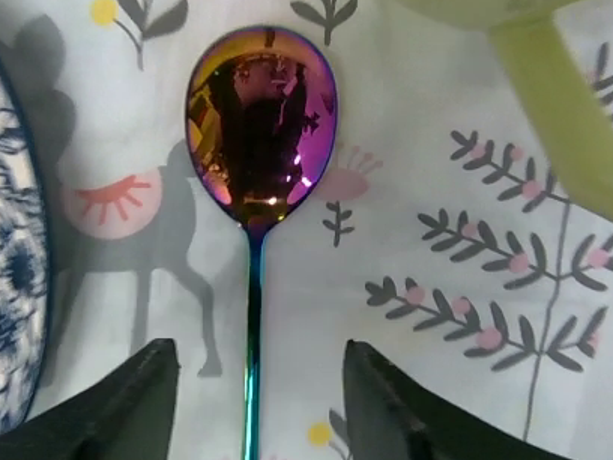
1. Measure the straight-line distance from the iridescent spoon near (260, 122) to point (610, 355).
Straight line: 12.7 centimeters.
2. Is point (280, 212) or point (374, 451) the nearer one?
Point (374, 451) is closest.
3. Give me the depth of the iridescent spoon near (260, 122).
15.4 centimeters.
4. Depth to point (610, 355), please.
Roughly 18.5 centimeters from the viewpoint.
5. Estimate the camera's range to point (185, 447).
Point (185, 447) sits about 17.5 centimeters away.
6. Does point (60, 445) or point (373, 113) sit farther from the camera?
Probably point (373, 113).
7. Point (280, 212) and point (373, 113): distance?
Roughly 3.7 centimeters.
